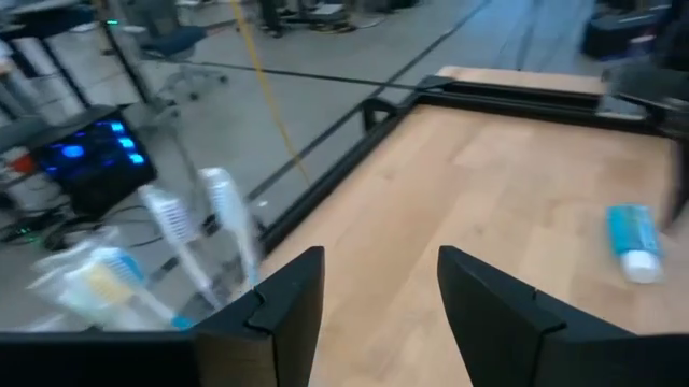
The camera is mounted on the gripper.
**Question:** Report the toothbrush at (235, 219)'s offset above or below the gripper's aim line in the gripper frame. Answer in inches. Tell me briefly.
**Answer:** It's 1.1in down.

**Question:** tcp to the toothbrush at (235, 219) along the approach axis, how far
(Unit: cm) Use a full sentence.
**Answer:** Measured along the approach axis, the fingertips are short of the toothbrush at (235, 219) by 9.4cm.

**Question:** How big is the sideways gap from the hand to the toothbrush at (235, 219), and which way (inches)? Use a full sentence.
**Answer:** For the fingers to line up with the toothbrush at (235, 219), the hand should shift 3.0in to the left.

